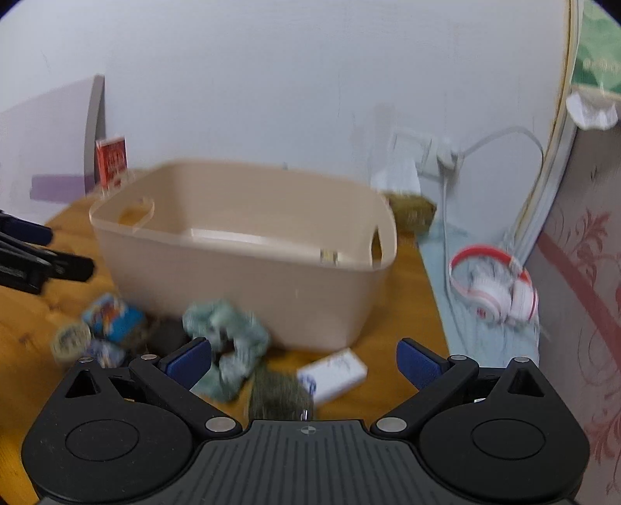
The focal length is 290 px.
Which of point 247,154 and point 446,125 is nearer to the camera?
point 446,125

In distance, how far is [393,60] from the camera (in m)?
0.450

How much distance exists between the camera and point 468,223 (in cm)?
63.0

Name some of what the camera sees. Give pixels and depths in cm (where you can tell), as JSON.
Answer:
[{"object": "blue cartoon packet", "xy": [113, 319], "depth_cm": 24.0}, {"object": "beige plastic bin", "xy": [248, 249]}, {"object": "cable", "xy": [446, 155]}, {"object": "white box", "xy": [334, 373], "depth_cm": 24.4}, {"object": "tissue box", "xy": [411, 210], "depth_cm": 47.3}, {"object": "red carton", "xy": [113, 163], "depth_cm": 44.6}]

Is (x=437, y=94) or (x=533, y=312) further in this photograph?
(x=437, y=94)

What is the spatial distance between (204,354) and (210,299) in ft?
0.389

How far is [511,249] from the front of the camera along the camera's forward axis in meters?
0.599

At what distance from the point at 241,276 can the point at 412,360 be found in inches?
5.36

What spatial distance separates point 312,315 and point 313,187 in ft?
0.641

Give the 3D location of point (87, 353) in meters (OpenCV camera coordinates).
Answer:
(-0.205, 0.075, 0.202)

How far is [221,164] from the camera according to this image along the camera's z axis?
35.6 cm

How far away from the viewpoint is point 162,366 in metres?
0.088

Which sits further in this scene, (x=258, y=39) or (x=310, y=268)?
(x=258, y=39)

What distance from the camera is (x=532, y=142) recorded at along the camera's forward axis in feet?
1.557

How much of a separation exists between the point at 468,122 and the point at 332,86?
0.301m

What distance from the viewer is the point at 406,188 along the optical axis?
19.96 inches

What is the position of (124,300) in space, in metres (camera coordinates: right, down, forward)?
(-0.198, 0.030, 0.264)

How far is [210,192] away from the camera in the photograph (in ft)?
1.246
